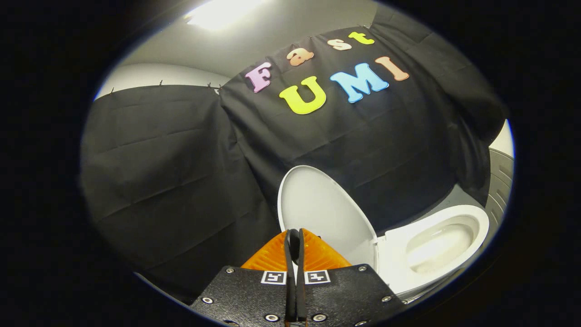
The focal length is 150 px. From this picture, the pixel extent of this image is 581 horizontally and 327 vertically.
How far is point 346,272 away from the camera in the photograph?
6.5 cm

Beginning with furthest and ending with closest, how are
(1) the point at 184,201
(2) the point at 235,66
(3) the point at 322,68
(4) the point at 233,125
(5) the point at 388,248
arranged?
(2) the point at 235,66 → (4) the point at 233,125 → (3) the point at 322,68 → (1) the point at 184,201 → (5) the point at 388,248

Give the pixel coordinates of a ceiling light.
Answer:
[218,13]

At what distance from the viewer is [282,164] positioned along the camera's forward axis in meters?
0.988

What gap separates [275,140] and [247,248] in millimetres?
825

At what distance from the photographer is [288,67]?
2.768ft

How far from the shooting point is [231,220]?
0.787 meters

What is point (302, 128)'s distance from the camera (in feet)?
3.032

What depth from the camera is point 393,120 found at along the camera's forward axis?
79.1cm

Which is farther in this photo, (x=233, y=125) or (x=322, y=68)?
(x=233, y=125)

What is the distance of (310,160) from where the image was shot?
3.143ft

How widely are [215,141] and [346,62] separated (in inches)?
44.55

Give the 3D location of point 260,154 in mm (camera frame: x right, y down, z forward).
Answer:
(-251, -121, 1017)

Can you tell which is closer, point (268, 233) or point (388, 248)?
point (388, 248)

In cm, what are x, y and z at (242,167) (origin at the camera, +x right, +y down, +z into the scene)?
(-38.6, -1.6, 100.7)

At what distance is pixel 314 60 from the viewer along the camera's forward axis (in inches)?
31.46

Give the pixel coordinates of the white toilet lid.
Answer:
(323, 208)

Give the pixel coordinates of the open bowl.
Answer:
[436, 249]

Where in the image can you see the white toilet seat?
(472, 217)

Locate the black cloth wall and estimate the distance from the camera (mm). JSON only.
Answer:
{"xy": [172, 172], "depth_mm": 614}

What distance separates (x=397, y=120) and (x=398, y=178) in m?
0.461

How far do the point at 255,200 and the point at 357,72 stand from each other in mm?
1249
